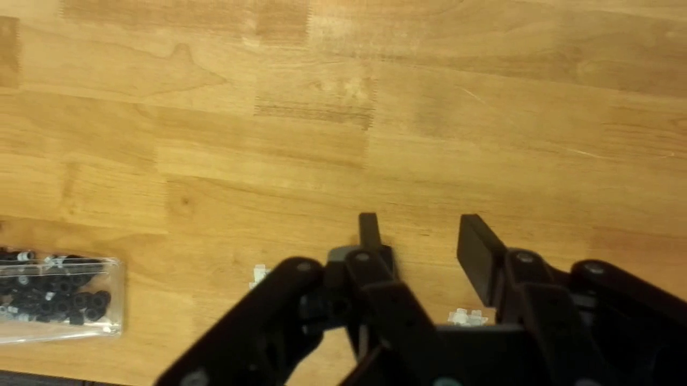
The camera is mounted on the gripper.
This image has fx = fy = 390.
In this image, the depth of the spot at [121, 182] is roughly 47.7 cm.
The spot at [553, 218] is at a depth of 46.3 cm.
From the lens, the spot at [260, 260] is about 49.2 cm away.
